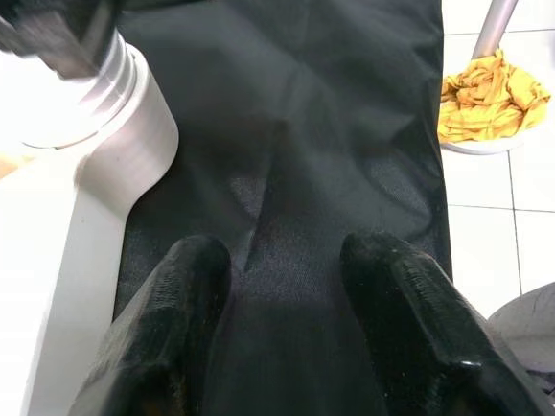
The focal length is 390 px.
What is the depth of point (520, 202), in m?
0.831
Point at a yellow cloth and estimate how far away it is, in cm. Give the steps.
Position in the image: (494, 100)
Edge pixels: (472, 61), (502, 136)
Apparent span = √((502 - 472)² + (136 - 61)²) = 81 px
Actual span ≈ 18.4 cm
Depth = focal length · actual span / apparent span = 390 · 18.4 / 81 = 88.6 cm
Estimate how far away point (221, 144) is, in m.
0.148
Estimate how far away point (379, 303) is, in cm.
7.9
